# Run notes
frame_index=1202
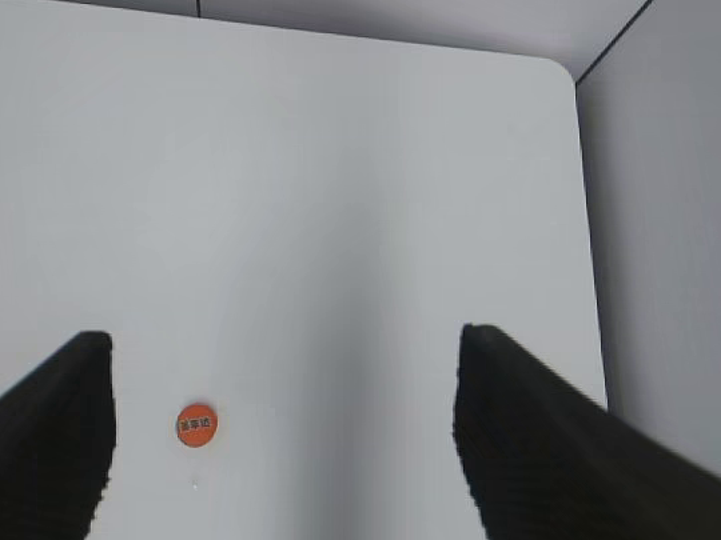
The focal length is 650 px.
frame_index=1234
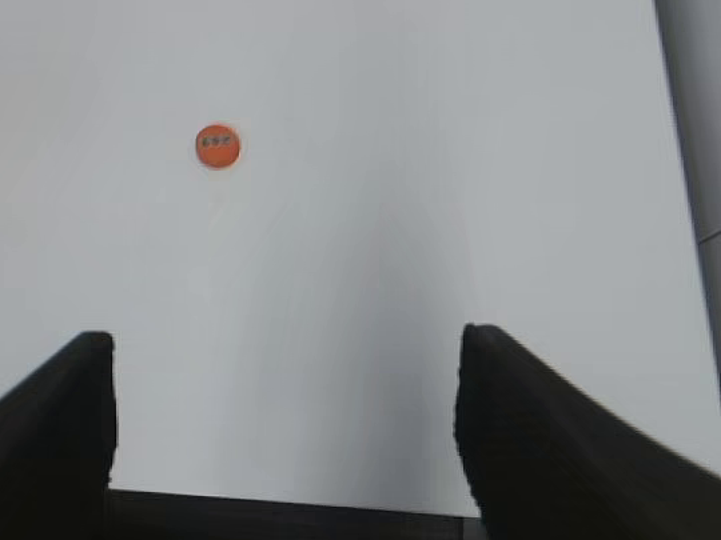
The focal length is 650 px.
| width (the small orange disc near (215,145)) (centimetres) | 3.1 |
